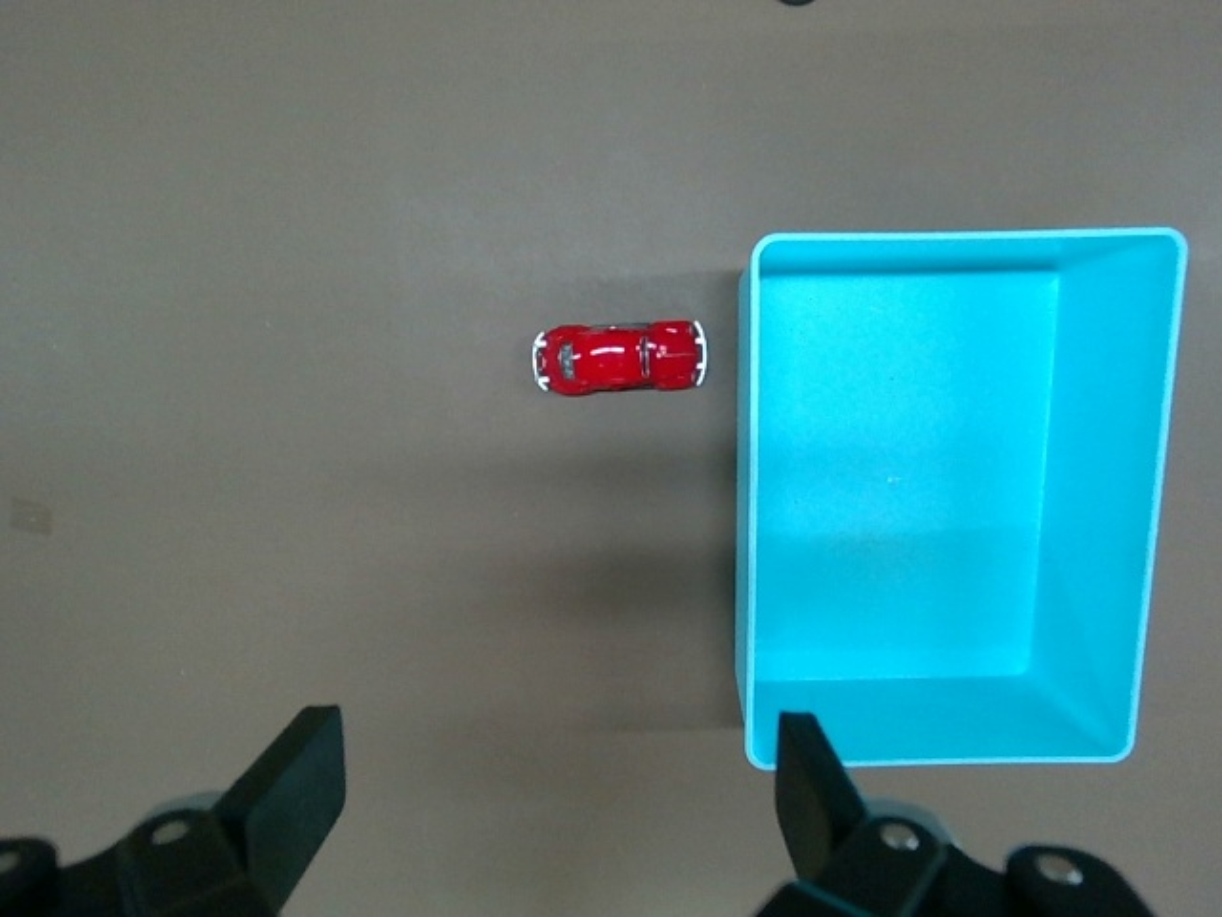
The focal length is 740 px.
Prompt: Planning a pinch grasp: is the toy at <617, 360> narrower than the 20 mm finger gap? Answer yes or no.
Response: No

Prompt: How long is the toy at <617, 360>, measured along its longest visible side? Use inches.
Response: About 4.5 in.

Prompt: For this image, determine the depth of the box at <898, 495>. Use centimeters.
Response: Its depth is about 52.8 cm.

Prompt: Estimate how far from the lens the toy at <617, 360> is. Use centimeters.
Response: The depth is 47.6 cm.

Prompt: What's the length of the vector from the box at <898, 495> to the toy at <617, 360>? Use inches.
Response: Straight line: 8.9 in.

